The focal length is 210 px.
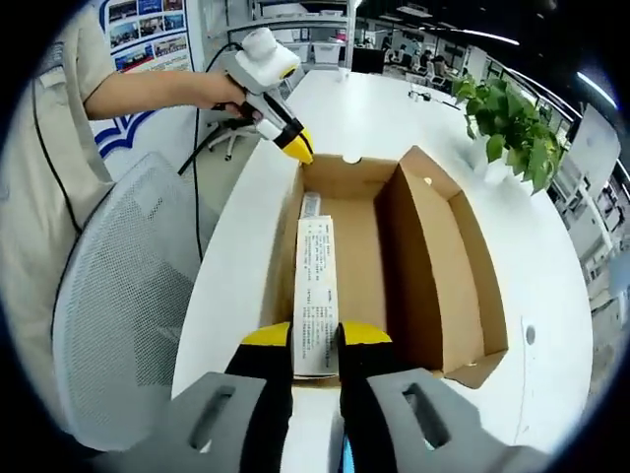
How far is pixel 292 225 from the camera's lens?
254 millimetres

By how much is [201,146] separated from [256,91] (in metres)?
2.147

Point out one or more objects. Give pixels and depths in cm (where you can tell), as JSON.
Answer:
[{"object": "plant", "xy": [512, 128]}, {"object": "grey mesh chair", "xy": [118, 296]}, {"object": "box", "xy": [433, 266], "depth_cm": 18.8}, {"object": "white printed tube", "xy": [315, 276], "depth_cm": 13.4}]

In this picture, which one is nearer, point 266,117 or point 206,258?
point 266,117

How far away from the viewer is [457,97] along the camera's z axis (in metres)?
0.382

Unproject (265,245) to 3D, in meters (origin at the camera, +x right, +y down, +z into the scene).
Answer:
(-0.076, 0.019, 0.306)

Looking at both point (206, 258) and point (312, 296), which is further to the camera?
point (206, 258)

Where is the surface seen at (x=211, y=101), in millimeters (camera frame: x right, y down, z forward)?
(-142, -177, 213)

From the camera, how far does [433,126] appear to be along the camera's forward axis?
1.989ft

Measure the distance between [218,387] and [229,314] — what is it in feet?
0.708

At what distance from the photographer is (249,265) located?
0.286 m

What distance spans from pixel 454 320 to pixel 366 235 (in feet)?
0.606

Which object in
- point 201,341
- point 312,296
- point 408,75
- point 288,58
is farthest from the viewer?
point 408,75

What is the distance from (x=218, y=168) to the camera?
1.645 meters

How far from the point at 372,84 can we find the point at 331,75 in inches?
11.46

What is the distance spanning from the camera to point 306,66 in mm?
1571

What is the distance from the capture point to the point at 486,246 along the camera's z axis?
0.250 metres

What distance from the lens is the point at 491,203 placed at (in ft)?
1.247
